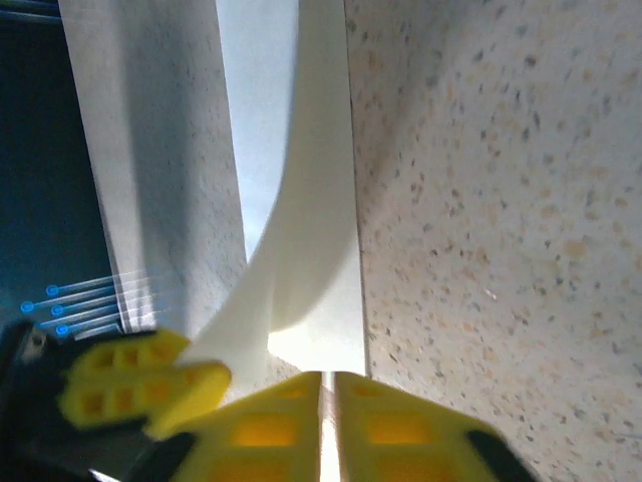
How far is the point at (34, 231) from me, looking through this camera? Roughly is fine.

649 mm

Tell me the distance between the camera and the point at (613, 443). Roughly is fine.

94 mm

Could you estimate how far the point at (403, 98) is from the camera? Roughly is fine.

122 mm

Please determine how far apart the point at (509, 252) and the point at (151, 19) are. Roughly is fine.

300 mm

What distance is the point at (151, 19) from the camera at? Roughly is fine.

283 mm

